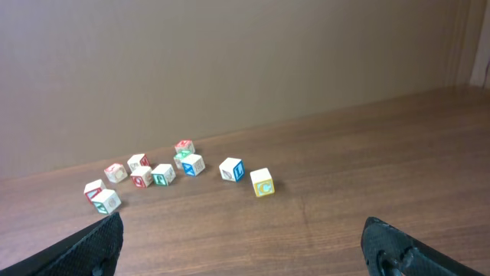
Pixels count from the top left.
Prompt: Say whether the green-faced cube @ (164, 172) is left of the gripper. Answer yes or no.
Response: Yes.

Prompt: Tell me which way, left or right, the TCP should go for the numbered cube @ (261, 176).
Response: right

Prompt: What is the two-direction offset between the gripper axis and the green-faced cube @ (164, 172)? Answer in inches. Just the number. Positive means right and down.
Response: (-5.9, 7.2)

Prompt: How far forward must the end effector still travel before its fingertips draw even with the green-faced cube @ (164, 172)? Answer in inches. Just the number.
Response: 12.8

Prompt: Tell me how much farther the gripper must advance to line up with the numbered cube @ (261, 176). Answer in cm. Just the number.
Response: 25.6

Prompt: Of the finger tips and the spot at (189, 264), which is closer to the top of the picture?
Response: The finger tips.

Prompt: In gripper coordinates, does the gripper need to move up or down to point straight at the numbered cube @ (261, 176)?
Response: down

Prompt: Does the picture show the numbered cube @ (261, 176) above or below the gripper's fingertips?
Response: Above.

